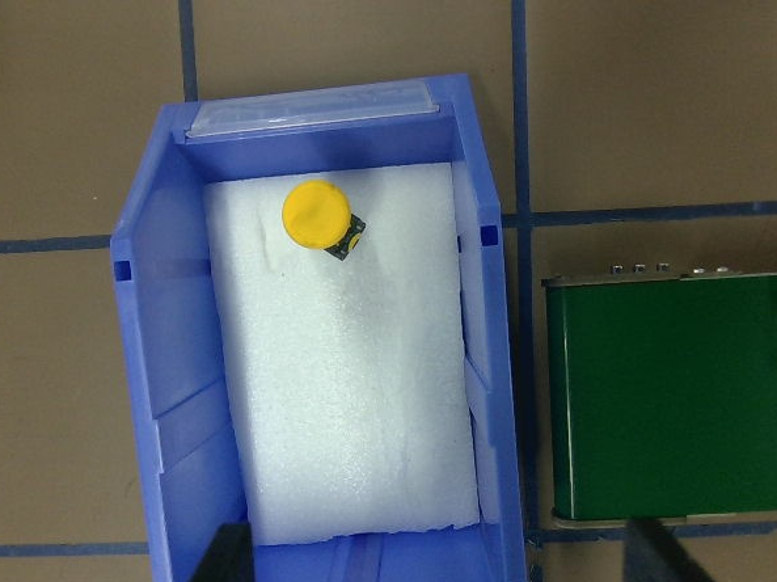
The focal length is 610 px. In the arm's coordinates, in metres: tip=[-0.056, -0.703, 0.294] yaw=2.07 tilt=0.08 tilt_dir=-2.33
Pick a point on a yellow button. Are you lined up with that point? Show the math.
Yellow button: pixel (317, 209)
Spot straight below the gripper: (417, 386)
Error right in the image ≈ -0.054 m
Error up in the image ≈ 0.112 m
Image right, in the arm's axes = (cos(yaw), sin(yaw)) = (cos(2.07), sin(2.07)) = (-0.479, 0.878)
Image up, in the arm's axes = (-sin(yaw), cos(yaw)) = (-0.878, -0.479)
Move = error right × image right + error up × image up = -0.054 × (-0.479, 0.878) + 0.112 × (-0.878, -0.479) = (-0.072, -0.101) m
Target = tip + move = (-0.056, -0.703) + (-0.072, -0.101) = (-0.128, -0.804) m
Distance to move = √((-0.072)² + (-0.101)²) = 0.124 m
Lined up (within 0.02 m)? 0.124 ≥ 0.02, so no
